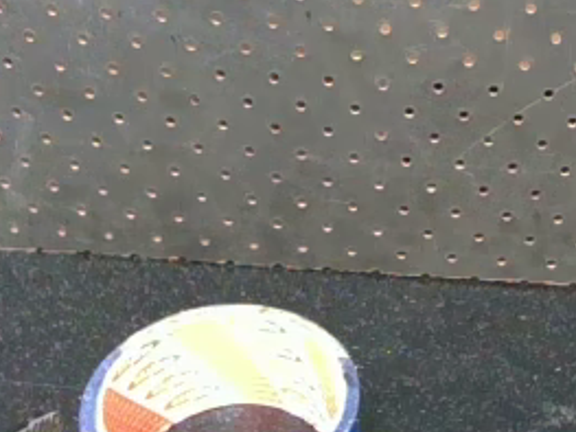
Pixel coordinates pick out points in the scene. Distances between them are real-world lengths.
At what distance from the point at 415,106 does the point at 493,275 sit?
3.94 inches

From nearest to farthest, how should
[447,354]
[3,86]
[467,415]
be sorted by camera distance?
1. [467,415]
2. [447,354]
3. [3,86]

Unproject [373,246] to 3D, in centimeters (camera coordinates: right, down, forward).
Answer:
(4.5, 1.6, 37.2)

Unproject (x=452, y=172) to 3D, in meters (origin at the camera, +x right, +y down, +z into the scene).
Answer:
(0.081, -0.021, 0.345)

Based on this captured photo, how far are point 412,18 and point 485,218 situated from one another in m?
0.106

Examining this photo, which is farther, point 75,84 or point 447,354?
point 75,84

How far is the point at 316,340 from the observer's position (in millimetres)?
272

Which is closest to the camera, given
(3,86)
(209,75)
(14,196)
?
(209,75)

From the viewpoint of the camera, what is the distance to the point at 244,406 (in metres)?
0.306

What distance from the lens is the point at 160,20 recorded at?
0.343 metres

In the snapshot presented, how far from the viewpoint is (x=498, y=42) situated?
0.313 meters

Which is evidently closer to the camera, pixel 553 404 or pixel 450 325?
pixel 553 404

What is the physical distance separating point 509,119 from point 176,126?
0.162 m

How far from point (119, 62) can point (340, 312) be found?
0.525 ft

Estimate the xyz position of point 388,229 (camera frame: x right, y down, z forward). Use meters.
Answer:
(0.053, 0.007, 0.366)

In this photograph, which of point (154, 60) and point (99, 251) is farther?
point (99, 251)

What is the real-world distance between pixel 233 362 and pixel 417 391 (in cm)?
8.0

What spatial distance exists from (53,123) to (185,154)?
0.066m

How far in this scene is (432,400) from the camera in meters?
0.303

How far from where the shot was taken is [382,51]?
12.86 inches

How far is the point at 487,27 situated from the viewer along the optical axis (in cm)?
31.1

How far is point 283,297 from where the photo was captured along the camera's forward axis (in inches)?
14.52

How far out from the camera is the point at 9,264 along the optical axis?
407 mm
